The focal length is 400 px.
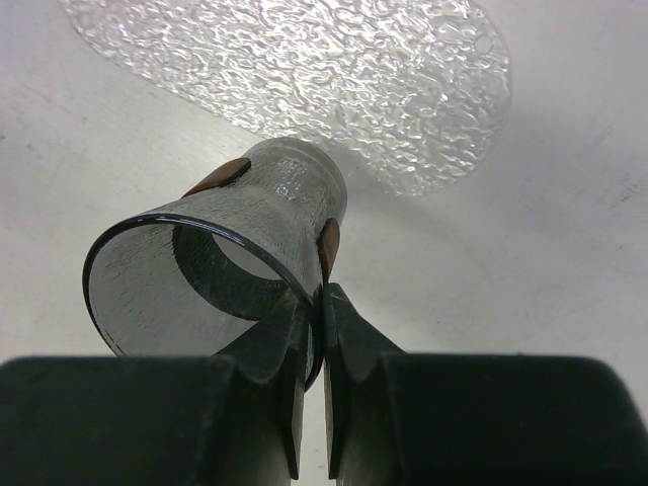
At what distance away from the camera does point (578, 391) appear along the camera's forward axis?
0.104 ft

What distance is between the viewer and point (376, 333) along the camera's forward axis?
9.3cm

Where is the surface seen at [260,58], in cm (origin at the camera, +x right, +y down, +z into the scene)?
(-3.7, -11.1, 24.1)

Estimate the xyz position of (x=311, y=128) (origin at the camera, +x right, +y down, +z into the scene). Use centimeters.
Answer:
(-0.7, -7.1, 25.0)

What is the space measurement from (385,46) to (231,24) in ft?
0.305

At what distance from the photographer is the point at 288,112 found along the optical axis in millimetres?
250

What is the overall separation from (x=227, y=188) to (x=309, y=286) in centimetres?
4.9

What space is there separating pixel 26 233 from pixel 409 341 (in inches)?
12.78

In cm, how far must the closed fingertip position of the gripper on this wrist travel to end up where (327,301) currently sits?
3.0

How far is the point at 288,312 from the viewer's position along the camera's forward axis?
0.109 metres

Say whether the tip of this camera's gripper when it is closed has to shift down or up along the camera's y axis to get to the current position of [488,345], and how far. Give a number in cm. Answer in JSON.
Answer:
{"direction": "down", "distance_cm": 5.6}

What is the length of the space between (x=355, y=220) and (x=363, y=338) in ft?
0.596

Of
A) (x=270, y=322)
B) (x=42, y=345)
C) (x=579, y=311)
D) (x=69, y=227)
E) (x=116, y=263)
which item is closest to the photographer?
(x=270, y=322)

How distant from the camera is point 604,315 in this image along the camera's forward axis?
257 millimetres

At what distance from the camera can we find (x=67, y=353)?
1.236ft

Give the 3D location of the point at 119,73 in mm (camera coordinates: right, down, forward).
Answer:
(-134, -112, 262)

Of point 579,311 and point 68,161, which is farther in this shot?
point 68,161

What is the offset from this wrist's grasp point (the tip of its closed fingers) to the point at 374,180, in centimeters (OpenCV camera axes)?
(3.6, -5.8, 10.6)

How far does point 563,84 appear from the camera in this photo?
8.42 inches

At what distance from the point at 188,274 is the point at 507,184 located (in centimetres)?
18.9

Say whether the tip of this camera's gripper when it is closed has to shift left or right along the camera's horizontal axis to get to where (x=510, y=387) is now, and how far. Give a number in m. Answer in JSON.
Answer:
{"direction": "right", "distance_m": 0.018}

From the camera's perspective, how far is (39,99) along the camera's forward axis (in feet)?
0.922

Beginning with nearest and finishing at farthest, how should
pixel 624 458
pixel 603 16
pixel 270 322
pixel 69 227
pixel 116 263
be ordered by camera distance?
pixel 624 458 < pixel 270 322 < pixel 116 263 < pixel 603 16 < pixel 69 227

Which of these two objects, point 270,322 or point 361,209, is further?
point 361,209

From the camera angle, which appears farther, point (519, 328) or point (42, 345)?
point (42, 345)

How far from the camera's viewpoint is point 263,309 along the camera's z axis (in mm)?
181

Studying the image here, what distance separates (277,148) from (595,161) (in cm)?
18.0
